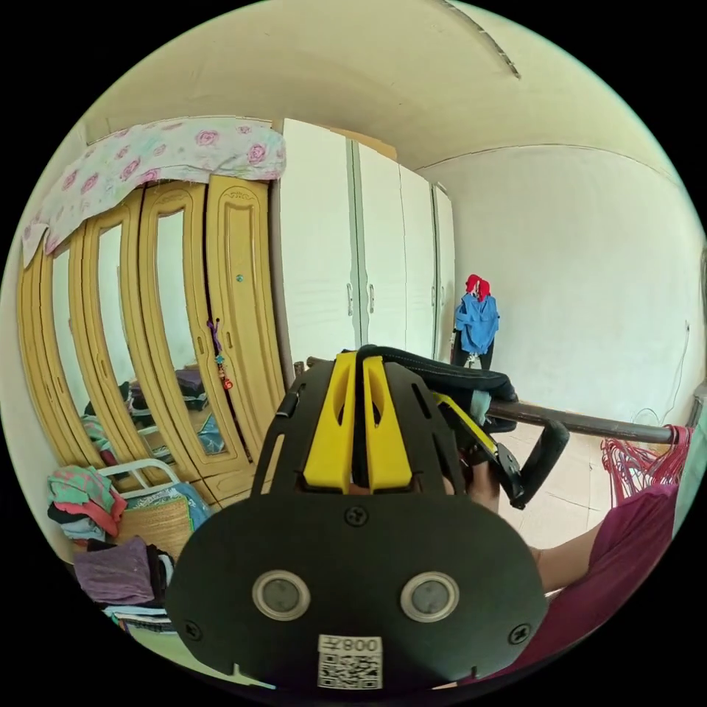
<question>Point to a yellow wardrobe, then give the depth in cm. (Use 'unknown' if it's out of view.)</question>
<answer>(185, 309), 117 cm</answer>
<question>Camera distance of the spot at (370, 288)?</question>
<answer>about 205 cm</answer>
